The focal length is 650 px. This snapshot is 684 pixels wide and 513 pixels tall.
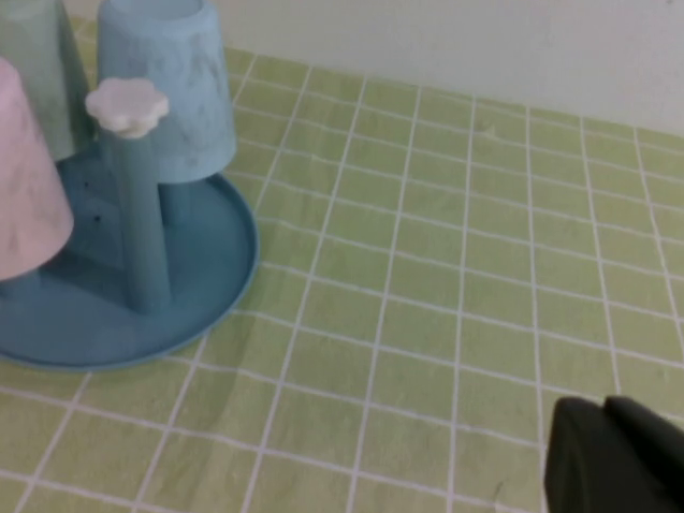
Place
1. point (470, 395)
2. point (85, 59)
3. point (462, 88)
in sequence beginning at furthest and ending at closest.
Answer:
point (462, 88), point (85, 59), point (470, 395)

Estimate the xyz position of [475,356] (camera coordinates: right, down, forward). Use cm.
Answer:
(8.0, 6.0, 39.0)

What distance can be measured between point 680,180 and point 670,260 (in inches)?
4.19

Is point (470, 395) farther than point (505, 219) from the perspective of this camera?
No

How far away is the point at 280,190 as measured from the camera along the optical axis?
461mm

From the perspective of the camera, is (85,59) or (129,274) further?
(85,59)

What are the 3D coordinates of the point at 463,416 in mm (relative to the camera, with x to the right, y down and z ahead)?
(67, 89, 360)

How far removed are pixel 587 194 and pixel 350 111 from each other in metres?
0.201

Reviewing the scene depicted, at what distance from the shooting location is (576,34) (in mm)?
543

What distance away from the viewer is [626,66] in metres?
0.559

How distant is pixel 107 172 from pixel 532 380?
30.5 centimetres

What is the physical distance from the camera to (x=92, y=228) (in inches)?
15.96

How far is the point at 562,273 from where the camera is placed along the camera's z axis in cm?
45.2

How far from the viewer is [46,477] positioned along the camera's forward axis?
29.9 cm

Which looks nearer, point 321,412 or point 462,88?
point 321,412

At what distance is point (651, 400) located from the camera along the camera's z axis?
15.41 inches

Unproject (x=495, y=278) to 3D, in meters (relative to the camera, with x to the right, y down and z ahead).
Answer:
(0.103, 0.015, 0.438)

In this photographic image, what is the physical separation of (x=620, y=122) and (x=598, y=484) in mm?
575

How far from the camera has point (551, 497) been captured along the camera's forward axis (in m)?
0.116

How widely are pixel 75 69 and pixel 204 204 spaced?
118 mm

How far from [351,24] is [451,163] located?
0.150 metres

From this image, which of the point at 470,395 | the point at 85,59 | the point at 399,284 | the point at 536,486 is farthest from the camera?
the point at 85,59

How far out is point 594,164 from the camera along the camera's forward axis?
1.796ft
